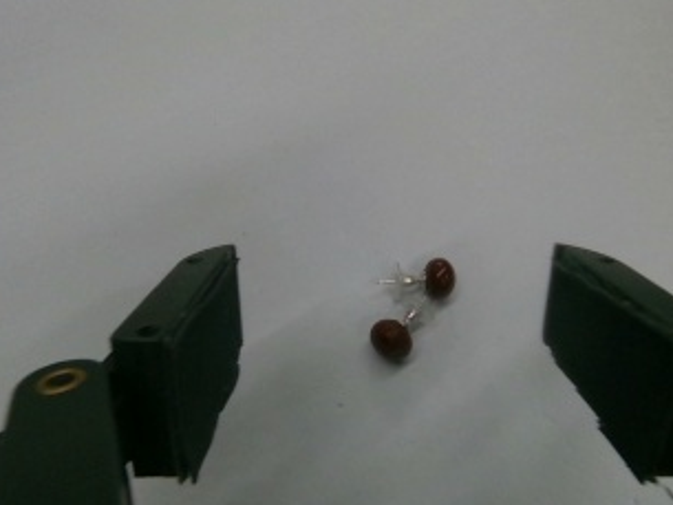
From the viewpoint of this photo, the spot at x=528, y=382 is 127 mm away.
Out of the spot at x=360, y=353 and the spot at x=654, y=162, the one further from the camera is the spot at x=654, y=162.
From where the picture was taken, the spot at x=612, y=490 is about 115 mm away.
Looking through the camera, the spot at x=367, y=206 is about 154 mm away.
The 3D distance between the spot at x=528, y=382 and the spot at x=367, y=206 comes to 70 mm.
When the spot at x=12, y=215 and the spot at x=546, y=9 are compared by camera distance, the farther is the spot at x=546, y=9.
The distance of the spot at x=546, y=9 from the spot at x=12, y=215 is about 227 mm.
